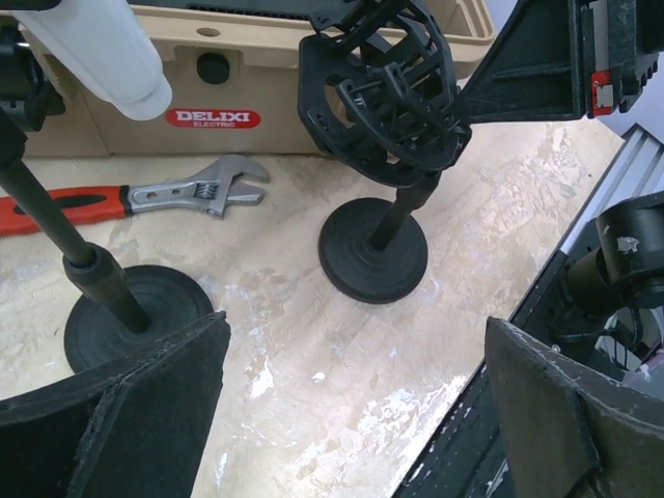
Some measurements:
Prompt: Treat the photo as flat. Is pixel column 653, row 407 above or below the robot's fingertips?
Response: Below

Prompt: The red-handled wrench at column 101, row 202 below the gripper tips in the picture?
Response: No

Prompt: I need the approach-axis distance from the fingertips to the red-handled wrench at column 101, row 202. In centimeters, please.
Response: 20.9 centimeters

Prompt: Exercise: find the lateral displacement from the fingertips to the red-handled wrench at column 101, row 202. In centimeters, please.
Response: Left: 23.6 centimeters

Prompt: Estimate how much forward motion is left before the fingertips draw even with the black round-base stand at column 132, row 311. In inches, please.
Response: 3.8 inches

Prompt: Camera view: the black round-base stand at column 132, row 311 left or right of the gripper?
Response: Left

